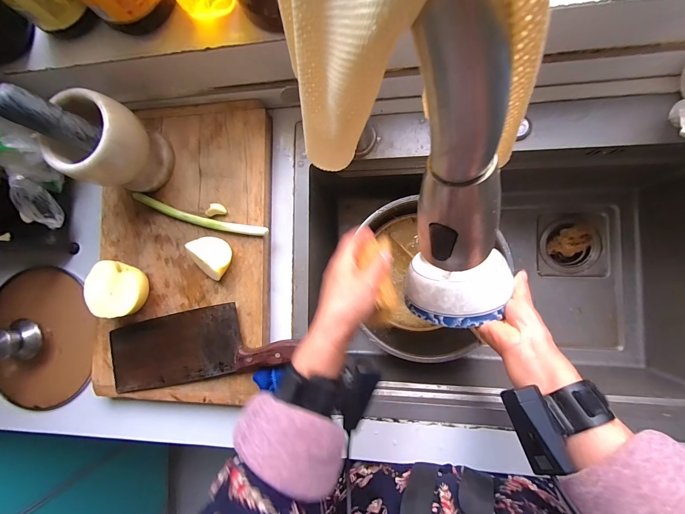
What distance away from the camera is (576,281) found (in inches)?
23.59

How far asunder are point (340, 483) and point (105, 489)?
0.934 metres

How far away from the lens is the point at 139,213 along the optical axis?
0.477 m

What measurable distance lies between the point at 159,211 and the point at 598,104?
66.3cm

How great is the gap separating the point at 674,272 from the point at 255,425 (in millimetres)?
707

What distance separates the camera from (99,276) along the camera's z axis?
1.375 feet

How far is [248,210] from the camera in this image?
446 mm

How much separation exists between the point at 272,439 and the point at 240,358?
7.22 inches

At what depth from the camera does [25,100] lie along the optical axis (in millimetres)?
335

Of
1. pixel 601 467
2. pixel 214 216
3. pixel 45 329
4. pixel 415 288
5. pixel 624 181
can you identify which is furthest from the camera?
pixel 624 181

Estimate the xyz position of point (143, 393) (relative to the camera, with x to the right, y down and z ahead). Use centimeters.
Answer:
(-31.0, 21.4, 45.4)

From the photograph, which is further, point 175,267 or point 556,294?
point 556,294

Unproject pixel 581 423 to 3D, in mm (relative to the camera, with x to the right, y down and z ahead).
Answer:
(217, 152, 265)

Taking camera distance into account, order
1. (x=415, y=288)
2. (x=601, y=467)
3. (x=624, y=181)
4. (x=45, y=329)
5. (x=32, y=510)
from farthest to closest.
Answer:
(x=32, y=510)
(x=624, y=181)
(x=45, y=329)
(x=415, y=288)
(x=601, y=467)

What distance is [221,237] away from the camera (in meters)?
0.445

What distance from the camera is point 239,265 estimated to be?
44.4 cm

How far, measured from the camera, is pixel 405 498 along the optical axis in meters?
0.301

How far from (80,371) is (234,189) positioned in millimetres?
442

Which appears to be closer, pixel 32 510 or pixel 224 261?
pixel 224 261

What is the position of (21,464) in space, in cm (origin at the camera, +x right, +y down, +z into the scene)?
(-75.6, 48.9, 68.5)

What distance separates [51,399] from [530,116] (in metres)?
0.907

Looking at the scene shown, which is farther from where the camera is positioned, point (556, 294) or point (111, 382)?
point (556, 294)

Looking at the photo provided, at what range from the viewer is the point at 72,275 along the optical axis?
0.536 m
